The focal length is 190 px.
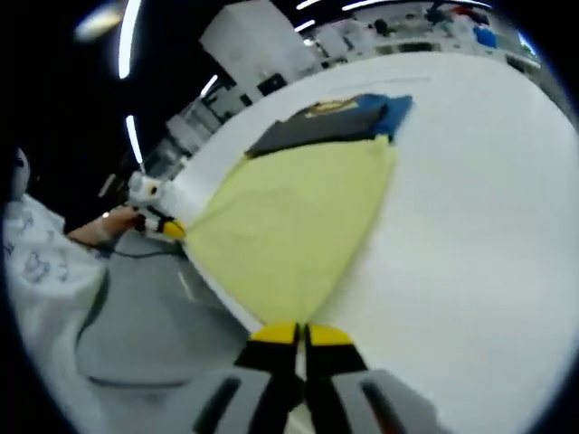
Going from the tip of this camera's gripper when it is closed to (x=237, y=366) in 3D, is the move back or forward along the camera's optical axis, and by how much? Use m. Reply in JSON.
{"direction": "back", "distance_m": 0.065}

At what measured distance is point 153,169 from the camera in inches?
167.38

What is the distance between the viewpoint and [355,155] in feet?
0.703

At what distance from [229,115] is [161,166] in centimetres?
260.7

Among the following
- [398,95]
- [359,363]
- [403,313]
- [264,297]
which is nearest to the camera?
[359,363]

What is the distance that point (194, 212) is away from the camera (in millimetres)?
444

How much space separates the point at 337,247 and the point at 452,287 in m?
0.099

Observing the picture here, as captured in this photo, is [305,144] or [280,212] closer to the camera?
[280,212]

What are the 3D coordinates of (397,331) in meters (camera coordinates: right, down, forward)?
(0.064, 0.063, 0.099)

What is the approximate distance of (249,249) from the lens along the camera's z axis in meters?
0.219

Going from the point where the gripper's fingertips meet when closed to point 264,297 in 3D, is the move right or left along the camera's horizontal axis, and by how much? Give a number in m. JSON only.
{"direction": "left", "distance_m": 0.043}

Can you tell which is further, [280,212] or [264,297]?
[280,212]

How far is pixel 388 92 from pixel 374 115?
0.453 ft

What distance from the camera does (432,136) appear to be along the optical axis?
166 millimetres

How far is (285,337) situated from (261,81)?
3.210 meters

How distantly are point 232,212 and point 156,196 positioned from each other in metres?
0.252

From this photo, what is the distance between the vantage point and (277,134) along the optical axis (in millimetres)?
404

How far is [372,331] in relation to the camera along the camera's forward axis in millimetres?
109

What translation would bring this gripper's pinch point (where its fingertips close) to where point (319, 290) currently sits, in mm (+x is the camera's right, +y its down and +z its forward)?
(6, -11, 16)

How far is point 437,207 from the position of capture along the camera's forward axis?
0.126 m

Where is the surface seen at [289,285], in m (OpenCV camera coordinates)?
(-0.008, 0.045, 0.161)

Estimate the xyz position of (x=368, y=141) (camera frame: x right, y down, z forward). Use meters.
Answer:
(0.092, -0.121, 0.215)

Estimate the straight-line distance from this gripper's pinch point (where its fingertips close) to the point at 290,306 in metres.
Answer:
0.024

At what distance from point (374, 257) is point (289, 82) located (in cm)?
293.9

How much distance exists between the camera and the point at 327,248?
0.539 ft

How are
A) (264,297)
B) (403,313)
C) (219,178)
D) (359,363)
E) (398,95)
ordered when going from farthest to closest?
(219,178) → (398,95) → (264,297) → (403,313) → (359,363)

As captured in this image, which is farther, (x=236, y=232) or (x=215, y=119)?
(x=215, y=119)
